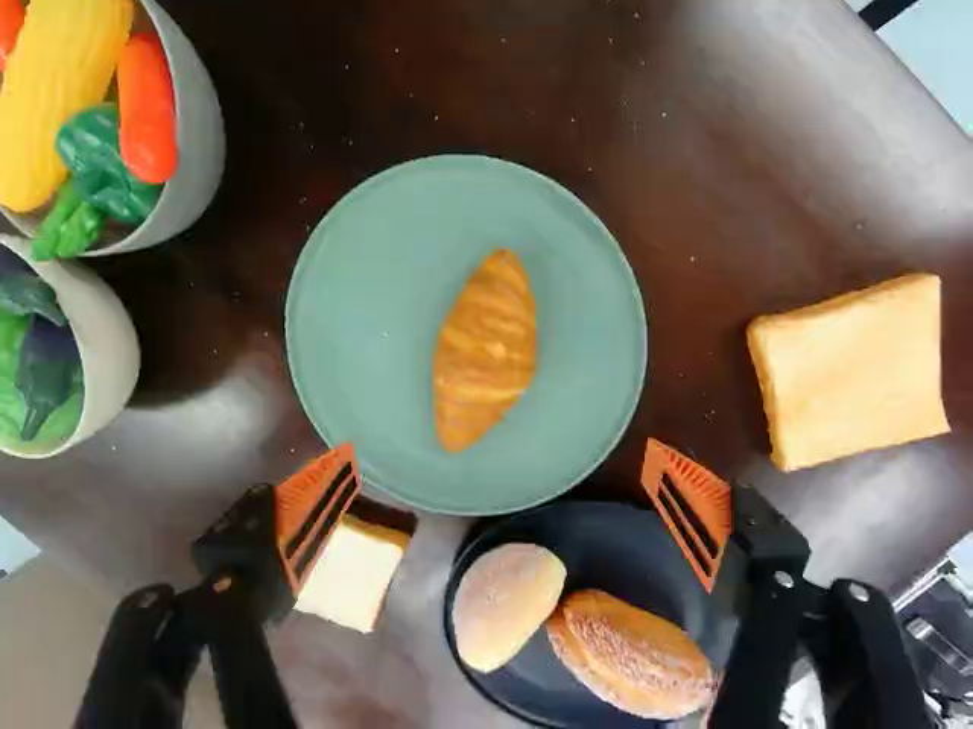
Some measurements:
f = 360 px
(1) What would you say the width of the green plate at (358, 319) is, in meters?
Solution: 0.26 m
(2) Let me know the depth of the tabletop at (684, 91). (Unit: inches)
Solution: 9 in
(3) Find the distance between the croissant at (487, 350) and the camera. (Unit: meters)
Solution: 0.23 m
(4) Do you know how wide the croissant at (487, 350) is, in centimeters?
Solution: 7 cm
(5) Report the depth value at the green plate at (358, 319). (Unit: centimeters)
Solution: 26 cm
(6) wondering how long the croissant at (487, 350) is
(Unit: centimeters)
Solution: 12 cm
